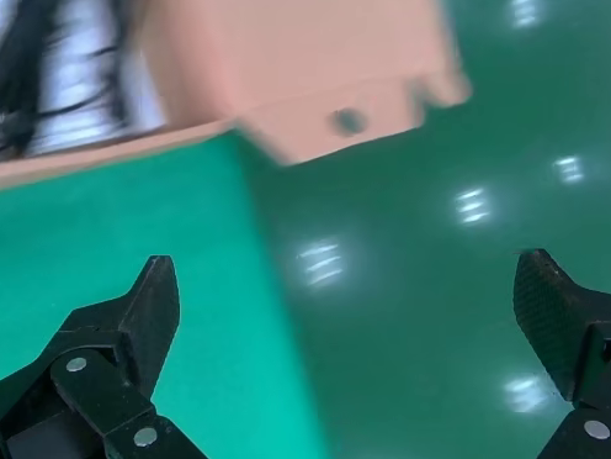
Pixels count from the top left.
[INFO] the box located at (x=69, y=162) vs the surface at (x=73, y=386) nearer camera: the surface at (x=73, y=386)
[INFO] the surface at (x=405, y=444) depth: 529 mm
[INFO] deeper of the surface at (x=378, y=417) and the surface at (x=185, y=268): the surface at (x=378, y=417)
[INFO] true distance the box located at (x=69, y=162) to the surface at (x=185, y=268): 123 mm
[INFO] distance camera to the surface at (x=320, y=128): 413 mm
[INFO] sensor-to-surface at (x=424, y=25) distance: 497 mm
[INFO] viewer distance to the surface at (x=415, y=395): 547 mm
